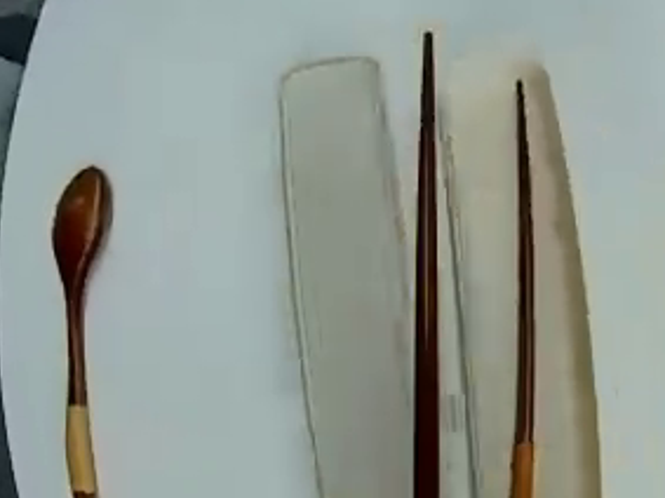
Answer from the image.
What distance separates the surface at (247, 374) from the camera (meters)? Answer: 0.220 meters.
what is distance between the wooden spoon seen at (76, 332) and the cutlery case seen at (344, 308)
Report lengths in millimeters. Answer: 147 millimeters.
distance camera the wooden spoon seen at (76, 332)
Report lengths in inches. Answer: 9.4 inches.
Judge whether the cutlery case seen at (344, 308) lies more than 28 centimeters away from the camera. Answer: No.
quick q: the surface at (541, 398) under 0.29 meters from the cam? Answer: Yes.
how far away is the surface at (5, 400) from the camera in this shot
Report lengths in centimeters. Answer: 24.5 centimeters.
